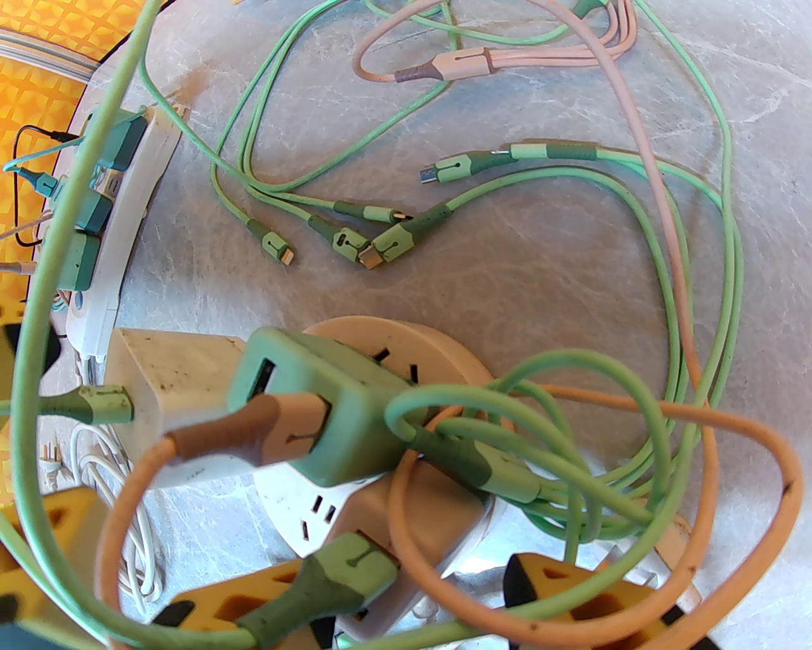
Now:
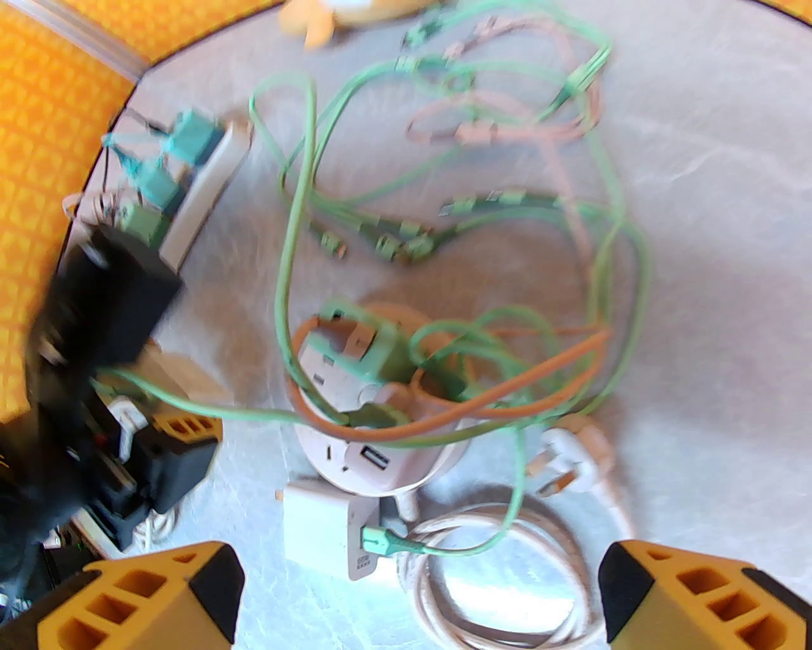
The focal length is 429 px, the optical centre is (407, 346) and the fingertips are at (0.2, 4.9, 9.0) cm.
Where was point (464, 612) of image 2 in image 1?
out of view
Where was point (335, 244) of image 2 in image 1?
[279, 249]
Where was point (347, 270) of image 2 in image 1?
[299, 280]
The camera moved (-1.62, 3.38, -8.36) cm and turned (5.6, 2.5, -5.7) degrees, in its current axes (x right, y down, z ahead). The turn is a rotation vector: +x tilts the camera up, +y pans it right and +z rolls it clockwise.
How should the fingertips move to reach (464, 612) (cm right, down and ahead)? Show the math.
Same point in image 1: out of view, so can't triangulate
Depth by eye ≈ 20.8 cm
Right of the camera ≈ 3.3 cm
Down from the camera ≈ 15.3 cm
From the fingertips = (right, down, depth) − fingertips = (3.3, 15.3, 20.8) − (0.2, 4.9, 9.0) = (3.1, 10.4, 11.8) cm
Between the fingers? no
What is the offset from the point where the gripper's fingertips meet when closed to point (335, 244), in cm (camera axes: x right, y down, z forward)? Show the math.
Same point in image 1: (279, 249)
Lens distortion: small
Corrected for the turn = (279, 249) rotated by (-5.6, -2.5, 5.7) degrees = (269, 278)
Parallax in x = 269 − 335 = -66 px
Pixels from centre = 269 − 407 = -138 px
Depth = (focal length × move right − pixels from centre × move ahead) ÷ parallax = (429 × (-1.62) − (-138) × (-8.36)) ÷ (-66) = (-694.98 − 1153.68) ÷ (-66) = -1848.66 ÷ (-66) = 28.0 cm
Right of the camera ≈ -4.8 cm
Down from the camera ≈ -6.9 cm
From the fingertips = (right, down, depth) − fingertips = (-4.8, -6.9, 28.0) − (0.2, 4.9, 9.0) = (-5.0, -11.8, 19.0) cm
Between the fingers? no
